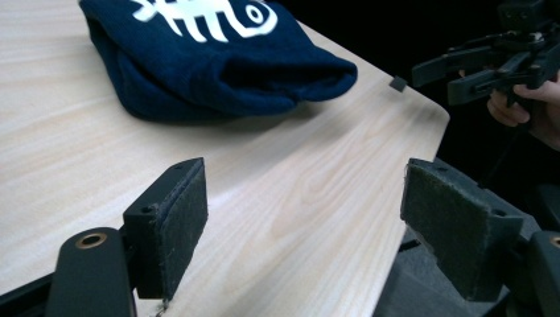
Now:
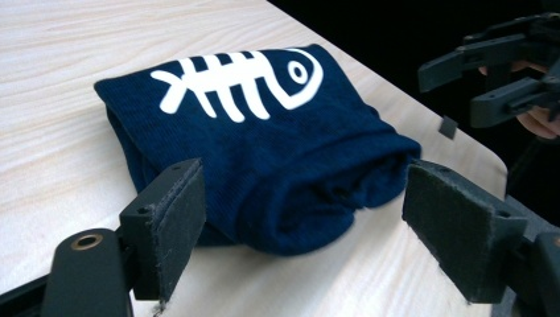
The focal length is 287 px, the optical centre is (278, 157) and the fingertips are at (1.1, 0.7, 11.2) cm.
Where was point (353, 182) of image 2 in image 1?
[297, 86]
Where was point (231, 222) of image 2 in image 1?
[187, 82]
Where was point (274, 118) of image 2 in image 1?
[231, 42]
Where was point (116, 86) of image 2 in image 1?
[97, 0]
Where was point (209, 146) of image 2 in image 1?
[174, 47]
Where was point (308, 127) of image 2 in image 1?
[259, 45]
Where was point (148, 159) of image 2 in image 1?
[122, 47]
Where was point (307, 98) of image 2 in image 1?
[261, 32]
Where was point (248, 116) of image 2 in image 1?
[209, 39]
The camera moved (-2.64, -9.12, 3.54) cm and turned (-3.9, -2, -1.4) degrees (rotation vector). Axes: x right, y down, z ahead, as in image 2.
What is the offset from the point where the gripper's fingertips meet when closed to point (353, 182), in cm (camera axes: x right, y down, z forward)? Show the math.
Same point in image 1: (297, 86)
Lens distortion: small
With the camera's turn undone = (297, 86) rotated by (3.9, 2, 1.4) degrees = (310, 65)
Disparity in y = 65 - 182 = -117 px
Pixels from centre = 65 - 157 = -92 px
Depth = (focal length * move down - pixels from centre * move ahead) / disparity = (287 * (-9.12) - (-92) * 3.54) / (-117) = (-2617.44 - (-325.68)) / (-117) = -2291.76 / (-117) = 19.6 cm
Right of the camera = (x - centre x) * depth / focal length = (353 - 278) * 19.6 / 287 = 5.1 cm
Down from the camera = (y - centre y) * depth / focal length = (182 - 157) * 19.6 / 287 = 1.7 cm
From the fingertips = (right, down, depth) - fingertips = (5.1, 1.7, 19.6) - (1.1, 0.7, 11.2) = (4.0, 1.0, 8.4) cm
Between the fingers? no
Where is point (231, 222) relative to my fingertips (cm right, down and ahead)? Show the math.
Same point in image 1: (187, 82)
Lens distortion: small
With the camera's turn undone = (187, 82) rotated by (3.9, 2, 1.4) degrees = (198, 59)
Disparity in y = 59 - 222 = -163 px
Pixels from centre = 59 - 157 = -98 px
Depth = (focal length * move down - pixels from centre * move ahead) / disparity = (287 * (-9.12) - (-98) * 3.54) / (-163) = (-2617.44 - (-346.92)) / (-163) = -2270.52 / (-163) = 13.9 cm
Right of the camera = (x - centre x) * depth / focal length = (231 - 278) * 13.9 / 287 = -2.3 cm
Down from the camera = (y - centre y) * depth / focal length = (222 - 157) * 13.9 / 287 = 3.1 cm
From the fingertips = (right, down, depth) - fingertips = (-2.3, 3.1, 13.9) - (1.1, 0.7, 11.2) = (-3.4, 2.4, 2.7) cm
Between the fingers? no
